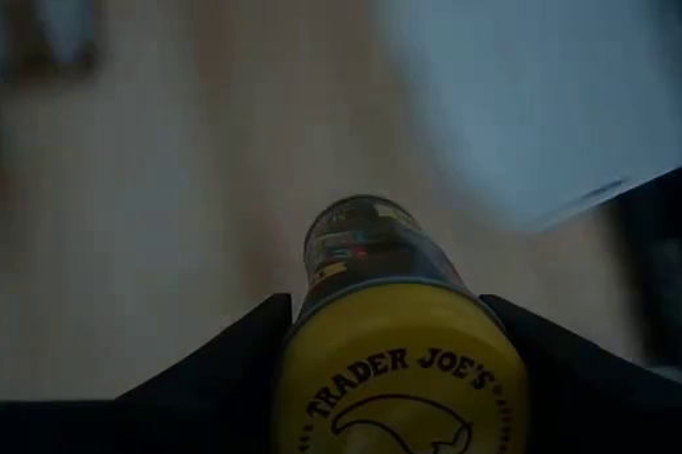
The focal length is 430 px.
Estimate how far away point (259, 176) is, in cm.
27.1
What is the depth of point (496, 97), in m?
0.305
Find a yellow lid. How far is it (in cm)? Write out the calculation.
Position in the image: (401, 400)
Edge pixels: (279, 378), (525, 378)
Size in the image = 525 - 279 = 246 px
Physical size ≈ 4.4 cm
Distance = focal length * physical size / size in the image = 430 * 4.4 / 246 = 7.7 cm
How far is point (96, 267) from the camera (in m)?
0.250
